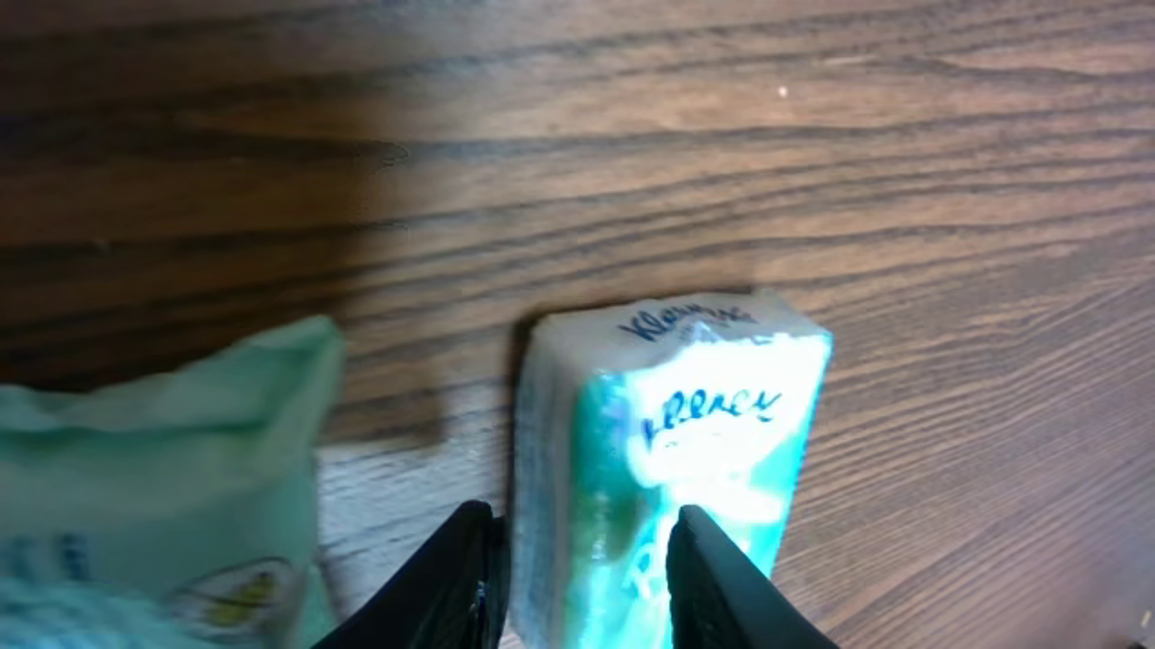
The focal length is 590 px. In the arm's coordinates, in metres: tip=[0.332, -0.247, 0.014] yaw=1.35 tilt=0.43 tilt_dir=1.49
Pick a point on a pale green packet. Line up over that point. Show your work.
Pale green packet: at (157, 467)
Where the gripper would land: (573, 532)
Gap right in the image ≈ -0.048 m
Gap up in the image ≈ 0.034 m
Image right, in the arm's axes = (cos(yaw), sin(yaw)) = (cos(1.35), sin(1.35)) = (0.219, 0.976)
Image up, in the arm's axes = (-sin(yaw), cos(yaw)) = (-0.976, 0.219)
Move = gap right × image right + gap up × image up = -0.048 × (0.219, 0.976) + 0.034 × (-0.976, 0.219) = (-0.044, -0.039) m
Goal = tip + move = (0.332, -0.247) + (-0.044, -0.039) = (0.288, -0.286) m
Distance to move = √((-0.044)² + (-0.039)²) = 0.059 m
Lined up before moving (within 0.02 m)? 0.059 ≥ 0.02, so no
